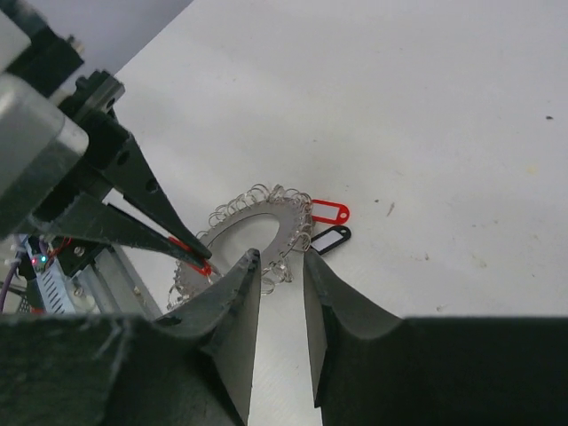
To be level with the red tag at (326, 212), the gripper must still advance 14.1 cm.
Relative to the jaws, the side-to-side position of the red tag at (326, 212) is 4.2 cm to the right.
